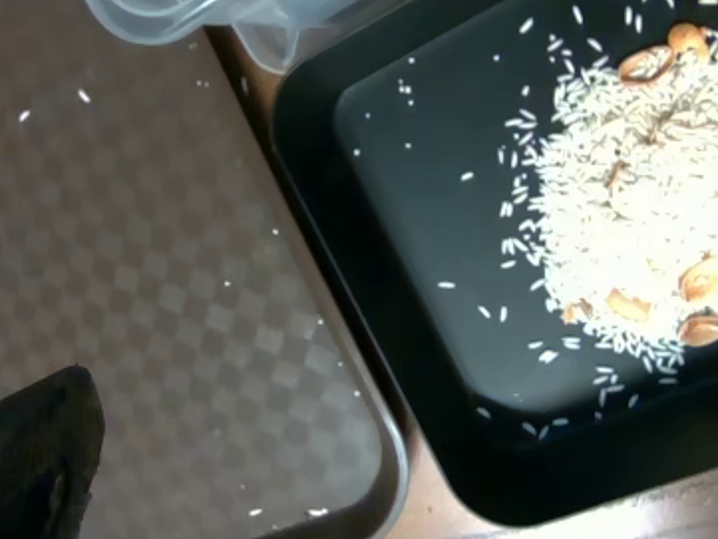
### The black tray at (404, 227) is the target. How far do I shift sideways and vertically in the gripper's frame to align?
Go 0.1in left and 2.1in down.

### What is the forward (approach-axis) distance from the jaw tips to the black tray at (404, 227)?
Still 6.4in.

